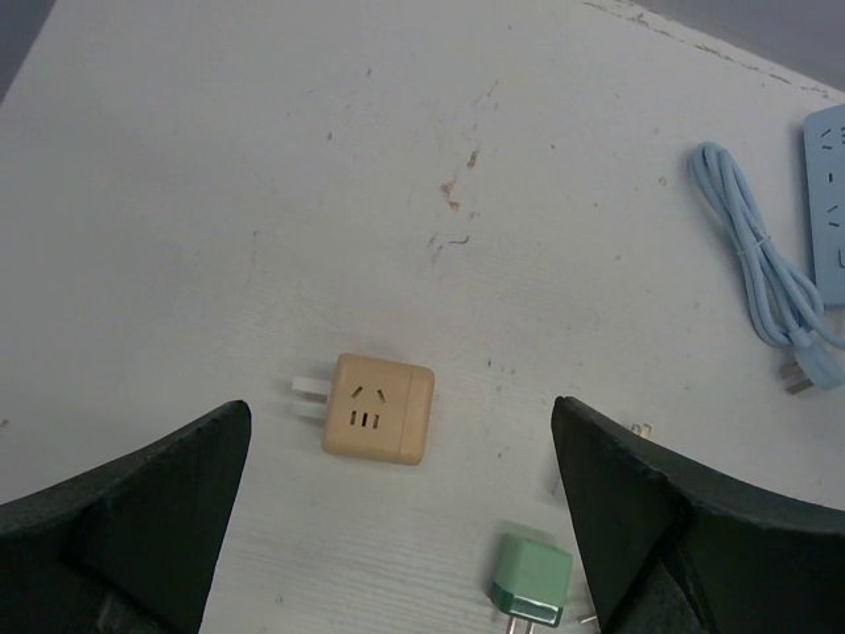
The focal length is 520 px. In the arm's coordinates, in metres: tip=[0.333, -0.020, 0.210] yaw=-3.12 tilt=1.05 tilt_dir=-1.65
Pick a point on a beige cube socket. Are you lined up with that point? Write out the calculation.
Beige cube socket: pixel (379, 402)
Where the gripper would land if lowered vertically: (367, 416)
Gap right in the image ~ 0.007 m
Gap up in the image ~ 0.008 m
Image right, in the arm's axes = (cos(yaw), sin(yaw)) = (cos(-3.12), sin(-3.12)) = (-1.000, -0.022)
Image up, in the arm's axes = (-sin(yaw), cos(yaw)) = (0.022, -1.000)
Move = gap right * image right + gap up * image up = 0.007 * (-1.000, -0.022) + 0.008 * (0.022, -1.000) = (-0.007, -0.008) m
New position = tip + move = (0.333, -0.020) + (-0.007, -0.008) = (0.326, -0.028) m
Length of the move = sqrt((-0.007)**2 + (-0.008)**2) = 0.011 m
Lined up (within 0.02 m)? 0.011 < 0.02, so yes
